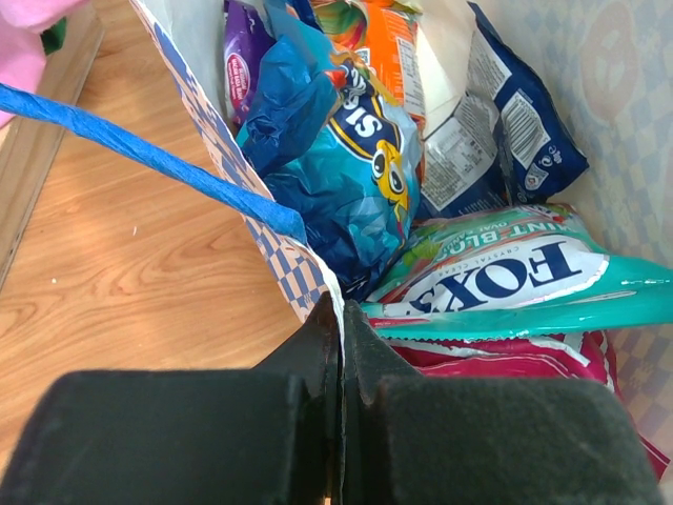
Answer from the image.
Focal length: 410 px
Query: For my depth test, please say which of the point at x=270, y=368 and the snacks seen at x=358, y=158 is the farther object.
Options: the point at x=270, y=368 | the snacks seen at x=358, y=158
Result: the snacks seen at x=358, y=158
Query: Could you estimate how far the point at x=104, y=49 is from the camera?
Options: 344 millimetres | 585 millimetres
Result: 344 millimetres
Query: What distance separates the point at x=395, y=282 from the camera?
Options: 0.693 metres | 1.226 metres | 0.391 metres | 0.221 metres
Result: 0.221 metres
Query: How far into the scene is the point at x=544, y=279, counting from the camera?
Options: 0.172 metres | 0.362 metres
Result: 0.172 metres
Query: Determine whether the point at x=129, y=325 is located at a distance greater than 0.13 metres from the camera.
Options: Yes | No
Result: Yes
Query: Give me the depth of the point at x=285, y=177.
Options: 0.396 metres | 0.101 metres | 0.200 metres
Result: 0.200 metres
